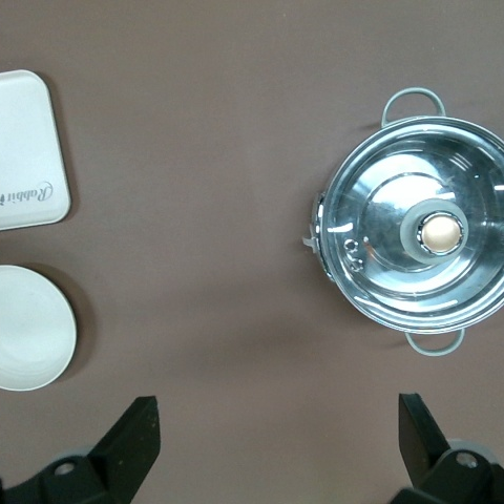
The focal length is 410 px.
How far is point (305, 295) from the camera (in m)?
0.60
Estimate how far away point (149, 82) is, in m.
0.58
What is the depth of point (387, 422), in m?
0.62
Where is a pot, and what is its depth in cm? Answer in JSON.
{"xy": [425, 226], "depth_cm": 40.2}
